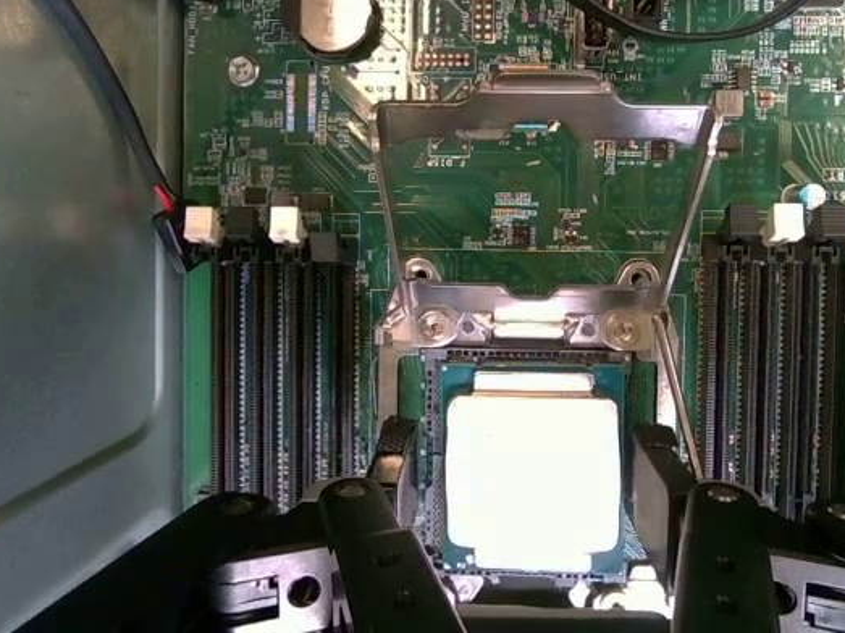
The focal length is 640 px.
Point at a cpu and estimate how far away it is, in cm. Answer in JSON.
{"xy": [533, 478], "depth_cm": 15.4}
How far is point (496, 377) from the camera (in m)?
0.156
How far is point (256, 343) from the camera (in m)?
0.163
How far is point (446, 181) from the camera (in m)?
0.163
